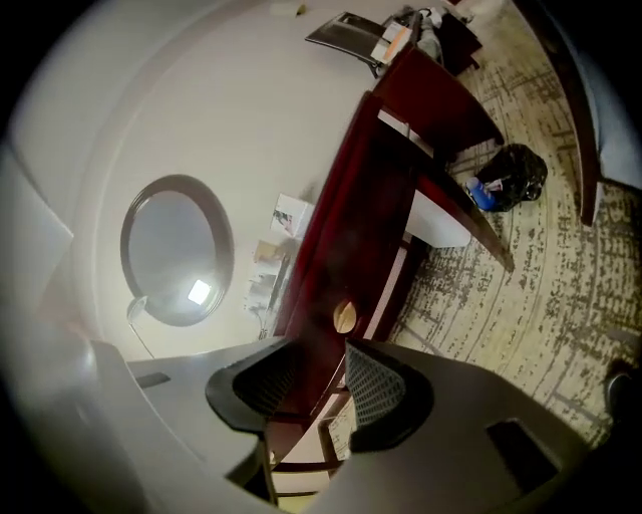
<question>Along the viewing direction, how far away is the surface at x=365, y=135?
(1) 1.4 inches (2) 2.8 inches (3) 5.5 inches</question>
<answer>(3) 5.5 inches</answer>
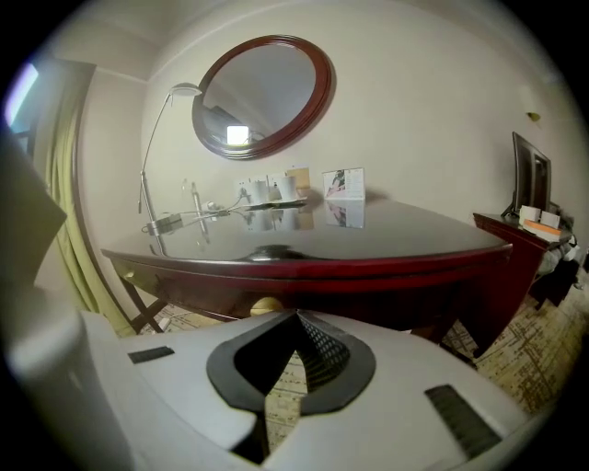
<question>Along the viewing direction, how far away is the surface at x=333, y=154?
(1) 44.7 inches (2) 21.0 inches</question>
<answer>(2) 21.0 inches</answer>
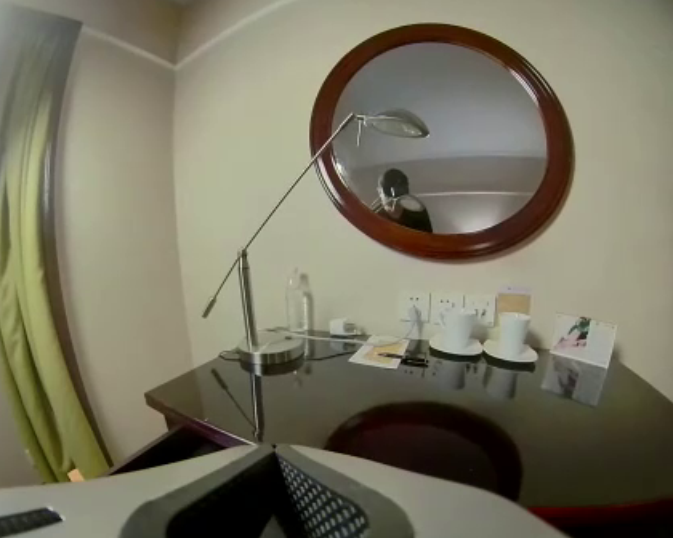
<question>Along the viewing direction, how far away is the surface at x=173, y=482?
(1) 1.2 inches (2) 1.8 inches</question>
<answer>(2) 1.8 inches</answer>
